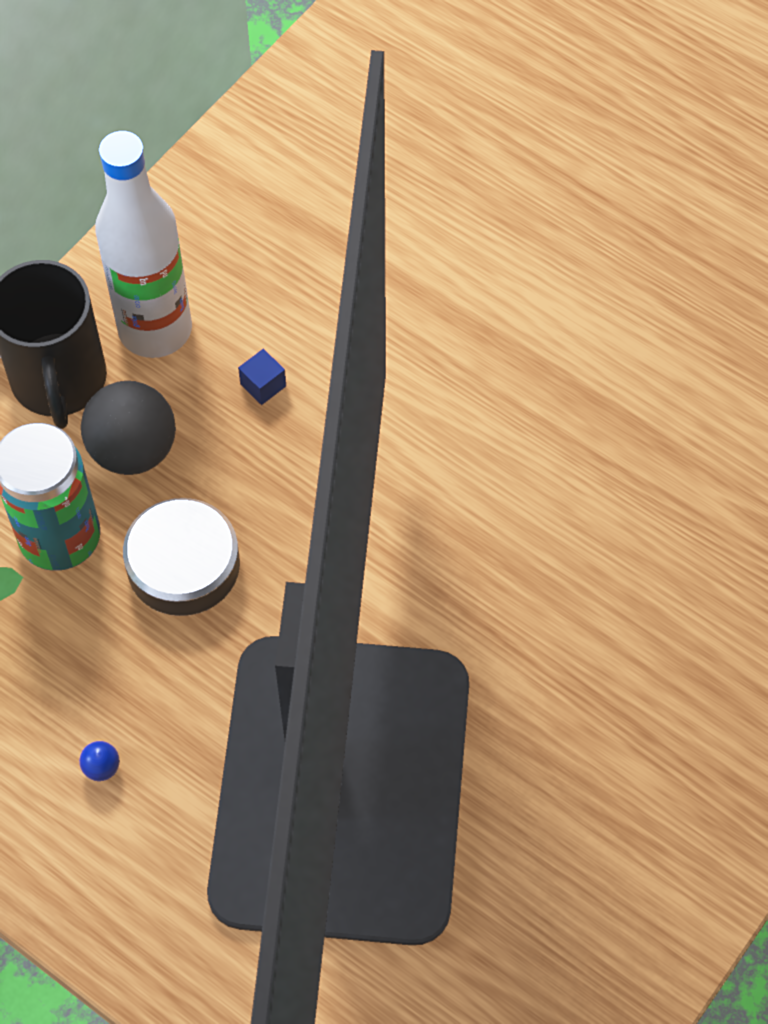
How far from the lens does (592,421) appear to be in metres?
1.613

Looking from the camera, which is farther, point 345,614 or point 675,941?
point 675,941

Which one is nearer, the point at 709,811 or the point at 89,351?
the point at 709,811

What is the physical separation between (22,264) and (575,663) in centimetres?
51.2

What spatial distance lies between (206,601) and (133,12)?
957mm

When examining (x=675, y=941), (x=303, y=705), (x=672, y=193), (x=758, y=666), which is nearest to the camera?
(x=303, y=705)

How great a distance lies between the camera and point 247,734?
148.4 centimetres

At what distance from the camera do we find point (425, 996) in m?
1.406

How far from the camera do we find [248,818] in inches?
57.27

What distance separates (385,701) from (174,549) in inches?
7.58

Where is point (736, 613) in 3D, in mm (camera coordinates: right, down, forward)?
(262, 76, 1537)

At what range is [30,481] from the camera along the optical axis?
1448 mm

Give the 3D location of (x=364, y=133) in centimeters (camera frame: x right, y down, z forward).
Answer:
(-1.1, -21.8, 118.7)

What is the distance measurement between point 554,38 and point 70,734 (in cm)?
74.4

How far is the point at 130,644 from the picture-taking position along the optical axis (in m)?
1.527

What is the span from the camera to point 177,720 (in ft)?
4.919

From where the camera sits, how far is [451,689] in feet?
4.918

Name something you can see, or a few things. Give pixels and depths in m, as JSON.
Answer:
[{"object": "can", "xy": [181, 556], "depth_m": 1.521}, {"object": "cube", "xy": [262, 376], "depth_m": 1.602}]
